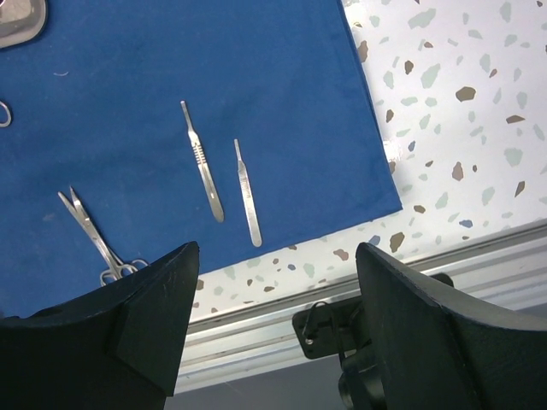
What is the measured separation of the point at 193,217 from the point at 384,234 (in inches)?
8.70

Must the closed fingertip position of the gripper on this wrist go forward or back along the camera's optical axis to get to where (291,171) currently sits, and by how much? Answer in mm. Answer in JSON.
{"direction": "forward", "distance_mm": 213}

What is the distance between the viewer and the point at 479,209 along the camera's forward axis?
1.234ft

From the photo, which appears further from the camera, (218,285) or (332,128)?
(218,285)

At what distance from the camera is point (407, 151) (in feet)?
1.17

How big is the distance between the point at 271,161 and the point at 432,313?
0.30 meters

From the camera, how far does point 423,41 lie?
32.1 centimetres

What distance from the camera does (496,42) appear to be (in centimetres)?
31.8

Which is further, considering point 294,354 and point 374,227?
point 294,354

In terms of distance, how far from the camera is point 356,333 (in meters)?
0.38

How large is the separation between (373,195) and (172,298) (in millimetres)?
281

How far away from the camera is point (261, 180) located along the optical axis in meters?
0.37

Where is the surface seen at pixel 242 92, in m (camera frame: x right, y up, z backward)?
(-0.038, 0.117, -0.334)

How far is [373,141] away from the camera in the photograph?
34.2 cm

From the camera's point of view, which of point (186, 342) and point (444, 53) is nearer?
point (444, 53)

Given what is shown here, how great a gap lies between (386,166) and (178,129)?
0.22m

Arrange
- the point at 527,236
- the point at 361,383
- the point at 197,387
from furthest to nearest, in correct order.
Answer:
the point at 197,387, the point at 527,236, the point at 361,383

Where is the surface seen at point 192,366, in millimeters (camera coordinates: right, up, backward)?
(-122, -216, -464)

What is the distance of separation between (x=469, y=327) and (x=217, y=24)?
336 millimetres

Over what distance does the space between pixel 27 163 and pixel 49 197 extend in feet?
0.14

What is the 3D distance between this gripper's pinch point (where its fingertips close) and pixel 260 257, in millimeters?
261

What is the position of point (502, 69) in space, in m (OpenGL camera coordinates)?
(0.218, 0.138, -0.326)

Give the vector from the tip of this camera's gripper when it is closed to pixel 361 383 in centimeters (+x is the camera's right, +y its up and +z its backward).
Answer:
(7.4, -13.5, -14.6)

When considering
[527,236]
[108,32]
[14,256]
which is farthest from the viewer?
[14,256]

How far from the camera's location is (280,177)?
365mm

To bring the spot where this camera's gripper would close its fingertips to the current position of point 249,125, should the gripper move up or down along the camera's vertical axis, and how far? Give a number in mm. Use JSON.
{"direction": "up", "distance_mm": 105}

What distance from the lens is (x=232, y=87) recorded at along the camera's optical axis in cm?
33.3
